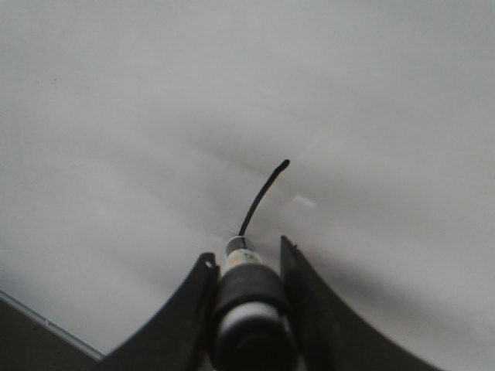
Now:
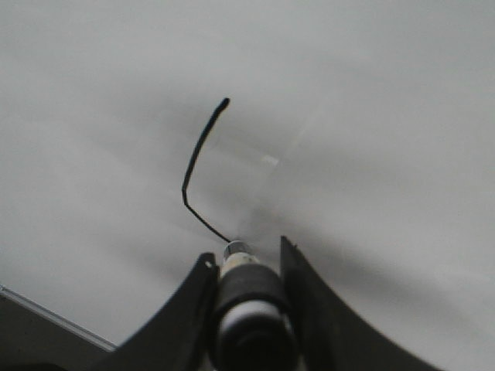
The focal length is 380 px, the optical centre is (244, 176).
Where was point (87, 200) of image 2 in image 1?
[142, 247]
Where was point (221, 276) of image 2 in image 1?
on the gripper
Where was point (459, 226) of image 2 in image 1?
out of view
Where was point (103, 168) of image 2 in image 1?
[159, 218]
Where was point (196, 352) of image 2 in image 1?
on the gripper
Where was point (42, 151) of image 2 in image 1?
[104, 200]
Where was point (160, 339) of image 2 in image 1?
on the gripper
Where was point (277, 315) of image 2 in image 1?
on the gripper
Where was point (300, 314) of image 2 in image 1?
on the gripper
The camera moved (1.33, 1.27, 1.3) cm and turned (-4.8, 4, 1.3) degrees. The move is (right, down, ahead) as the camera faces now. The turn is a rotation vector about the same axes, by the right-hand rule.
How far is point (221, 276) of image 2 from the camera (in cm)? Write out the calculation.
In image 1: it moves with the camera, so can't triangulate
Estimated depth ~ 11.2 cm
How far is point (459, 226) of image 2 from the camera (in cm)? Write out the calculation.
In image 1: out of view, so can't triangulate
Estimated depth ~ 19.0 cm
